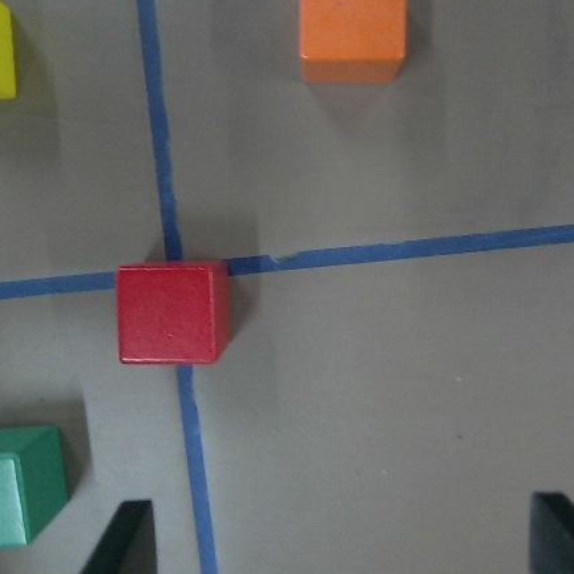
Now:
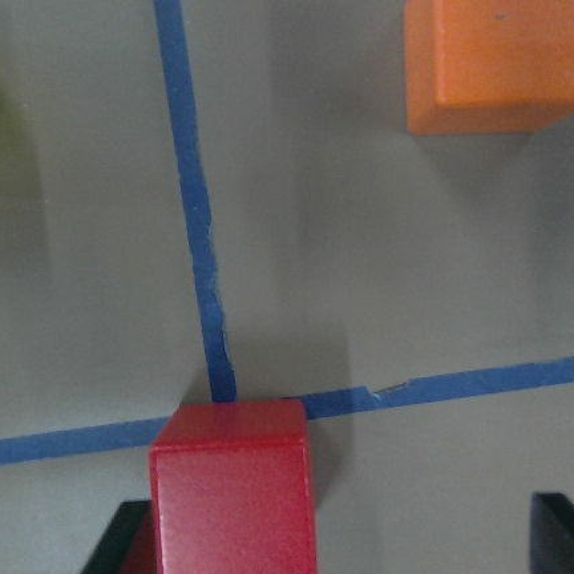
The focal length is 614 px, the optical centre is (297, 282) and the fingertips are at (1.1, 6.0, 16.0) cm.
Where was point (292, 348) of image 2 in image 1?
[221, 227]
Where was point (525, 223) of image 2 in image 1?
[381, 147]
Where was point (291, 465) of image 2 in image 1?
[202, 283]
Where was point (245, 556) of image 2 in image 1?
[172, 339]
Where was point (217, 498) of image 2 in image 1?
[156, 303]
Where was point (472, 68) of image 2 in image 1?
[322, 36]
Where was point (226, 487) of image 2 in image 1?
[162, 296]
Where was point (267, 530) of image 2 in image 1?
[187, 324]
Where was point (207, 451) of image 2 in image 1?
[151, 273]
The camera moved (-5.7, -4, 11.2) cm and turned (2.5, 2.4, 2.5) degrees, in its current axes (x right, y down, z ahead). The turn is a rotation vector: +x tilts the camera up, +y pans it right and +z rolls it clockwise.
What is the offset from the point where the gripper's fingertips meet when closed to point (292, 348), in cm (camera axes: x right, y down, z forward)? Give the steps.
In image 1: (221, 227)
Lens distortion: small
Without the rotation = (221, 227) rotated by (-2.5, -2.4, -2.5) degrees = (193, 258)
Shift in x = 193 - 292 = -99 px
Pixels from centre = 193 - 297 = -104 px
Depth = (focal length * move right - pixels from centre * move ahead) / shift = (614 * (-5.7) - (-104) * 11.2) / (-99) = (-3499.8 - (-1164.8)) / (-99) = -2335 / (-99) = 23.6 cm
Right of the camera = (x - centre x) * depth / focal length = (292 - 297) * 23.6 / 614 = -0.2 cm
Down from the camera = (y - centre y) * depth / focal length = (348 - 282) * 23.6 / 614 = 2.5 cm
Offset = (right, down, depth) - fingertips = (-0.2, 2.5, 23.6) - (1.1, 6.0, 16.0) = (-1.3, -3.5, 7.6) cm
Is that point where the fingertips would close? no
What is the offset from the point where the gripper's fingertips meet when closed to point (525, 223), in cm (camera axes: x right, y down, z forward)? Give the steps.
In image 1: (381, 147)
Lens distortion: small
Without the rotation = (381, 147) rotated by (-2.5, -2.4, -2.5) degrees = (349, 172)
Shift in x = 349 - 525 = -176 px
Pixels from centre = 349 - 297 = 52 px
Depth = (focal length * move right - pixels from centre * move ahead) / shift = (614 * (-5.7) - 52 * 11.2) / (-176) = (-3499.8 - 582.4) / (-176) = -4082.2 / (-176) = 23.2 cm
Right of the camera = (x - centre x) * depth / focal length = (525 - 297) * 23.2 / 614 = 8.6 cm
Down from the camera = (y - centre y) * depth / focal length = (223 - 282) * 23.2 / 614 = -2.2 cm
Offset = (right, down, depth) - fingertips = (8.6, -2.2, 23.2) - (1.1, 6.0, 16.0) = (7.5, -8.2, 7.2) cm
Is that point where the fingertips would close? no
